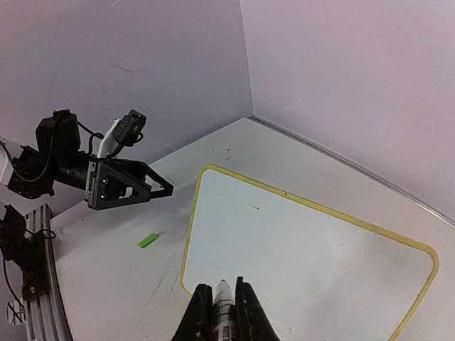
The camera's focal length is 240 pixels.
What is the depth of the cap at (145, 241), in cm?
48.0
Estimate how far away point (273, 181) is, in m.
0.561
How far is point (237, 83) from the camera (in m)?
0.774
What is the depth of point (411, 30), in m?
0.306
